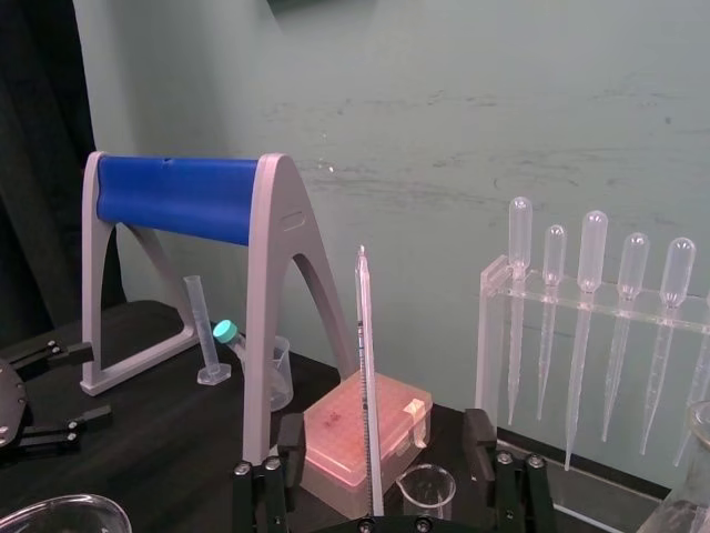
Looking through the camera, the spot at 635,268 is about 27cm away.
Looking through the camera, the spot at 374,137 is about 71cm away.
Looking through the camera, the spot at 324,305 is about 42cm away.
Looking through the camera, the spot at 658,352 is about 28cm away.
